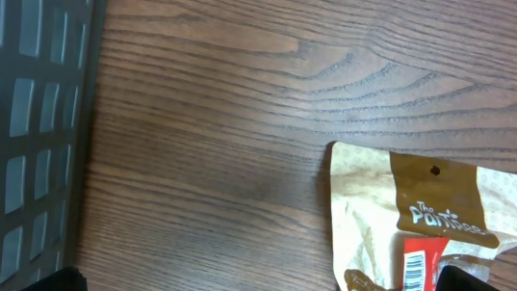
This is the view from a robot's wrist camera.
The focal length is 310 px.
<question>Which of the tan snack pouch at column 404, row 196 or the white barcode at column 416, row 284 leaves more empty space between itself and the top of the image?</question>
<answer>the white barcode</answer>
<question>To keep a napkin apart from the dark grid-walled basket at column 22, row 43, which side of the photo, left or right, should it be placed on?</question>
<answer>right</answer>
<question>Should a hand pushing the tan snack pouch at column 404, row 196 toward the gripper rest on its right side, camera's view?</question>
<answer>yes</answer>
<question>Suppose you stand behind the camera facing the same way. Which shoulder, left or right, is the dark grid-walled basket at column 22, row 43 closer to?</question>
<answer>left</answer>
